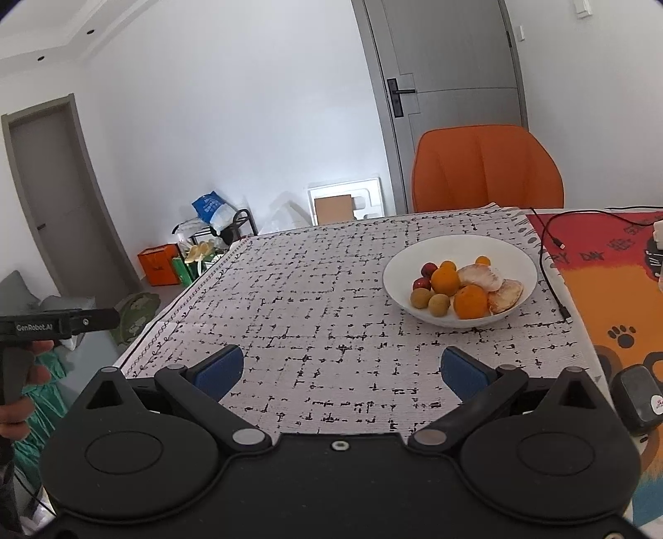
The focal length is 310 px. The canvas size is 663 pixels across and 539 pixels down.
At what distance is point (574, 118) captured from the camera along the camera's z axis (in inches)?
34.59

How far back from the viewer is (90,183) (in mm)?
2031

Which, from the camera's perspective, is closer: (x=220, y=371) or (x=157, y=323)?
(x=220, y=371)

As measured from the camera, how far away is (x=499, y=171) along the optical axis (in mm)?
808

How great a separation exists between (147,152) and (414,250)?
7.984 feet

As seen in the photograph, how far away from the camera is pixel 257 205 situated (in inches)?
82.72

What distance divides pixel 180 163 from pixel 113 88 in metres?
1.054

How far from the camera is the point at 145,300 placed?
90.13 inches

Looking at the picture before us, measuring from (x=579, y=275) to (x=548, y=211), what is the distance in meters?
0.267

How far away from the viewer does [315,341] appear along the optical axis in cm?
38.5

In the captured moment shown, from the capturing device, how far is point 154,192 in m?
2.176

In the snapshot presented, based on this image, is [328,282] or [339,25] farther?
[339,25]

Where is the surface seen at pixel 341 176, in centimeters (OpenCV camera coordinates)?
(1.3, -60.8, 187.1)

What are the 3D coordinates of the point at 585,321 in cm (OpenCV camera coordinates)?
(30.5, 5.9, 29.2)

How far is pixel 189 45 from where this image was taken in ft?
4.992

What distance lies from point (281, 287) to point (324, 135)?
151.7 cm

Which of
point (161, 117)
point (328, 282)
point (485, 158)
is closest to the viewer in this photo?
point (328, 282)

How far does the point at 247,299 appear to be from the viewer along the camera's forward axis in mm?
500

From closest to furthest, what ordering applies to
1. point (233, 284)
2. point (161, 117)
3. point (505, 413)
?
1. point (505, 413)
2. point (233, 284)
3. point (161, 117)

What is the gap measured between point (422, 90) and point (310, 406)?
5.711 feet

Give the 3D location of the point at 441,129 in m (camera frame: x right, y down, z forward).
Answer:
(0.306, -0.432, 0.826)

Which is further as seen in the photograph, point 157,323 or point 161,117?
point 161,117

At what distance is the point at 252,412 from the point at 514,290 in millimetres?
333
